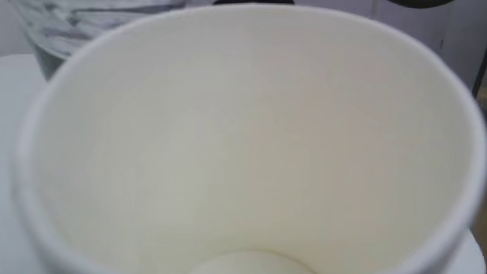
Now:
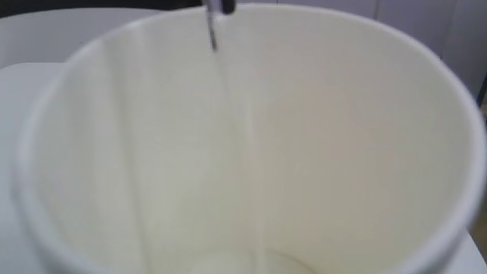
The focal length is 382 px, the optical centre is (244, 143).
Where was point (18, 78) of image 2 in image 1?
[5, 70]
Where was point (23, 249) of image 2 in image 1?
[3, 245]
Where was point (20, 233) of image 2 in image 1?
[0, 229]
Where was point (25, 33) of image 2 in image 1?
[13, 25]
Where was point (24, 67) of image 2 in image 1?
[12, 59]
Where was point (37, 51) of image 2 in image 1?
[26, 43]
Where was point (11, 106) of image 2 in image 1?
out of view
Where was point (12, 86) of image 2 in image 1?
out of view
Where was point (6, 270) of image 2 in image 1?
out of view
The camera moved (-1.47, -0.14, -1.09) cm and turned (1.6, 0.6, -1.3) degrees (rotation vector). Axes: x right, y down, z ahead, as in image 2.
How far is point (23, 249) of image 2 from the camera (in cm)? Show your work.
In image 1: (3, 245)
Lens distortion: small
Corrected for the turn = (3, 245) rotated by (-1.6, -0.6, 1.3) degrees = (-7, 252)
Disparity in x = -7 - 23 = -30 px
Pixels from centre = -7 - 244 = -251 px
Depth = (focal length * move right - pixels from centre * move ahead) / disparity = (382 * (-1.47) - (-251) * (-1.09)) / (-30) = (-561.54 - 273.59) / (-30) = -835.13 / (-30) = 27.8 cm
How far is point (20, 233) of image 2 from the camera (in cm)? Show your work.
In image 1: (0, 229)
Lens distortion: small
Corrected for the turn = (0, 229) rotated by (-1.6, -0.6, 1.3) degrees = (-9, 235)
Disparity in x = -9 - 20 = -29 px
Pixels from centre = -9 - 244 = -253 px
Depth = (focal length * move right - pixels from centre * move ahead) / disparity = (382 * (-1.47) - (-253) * (-1.09)) / (-29) = (-561.54 - 275.77) / (-29) = -837.31 / (-29) = 28.9 cm
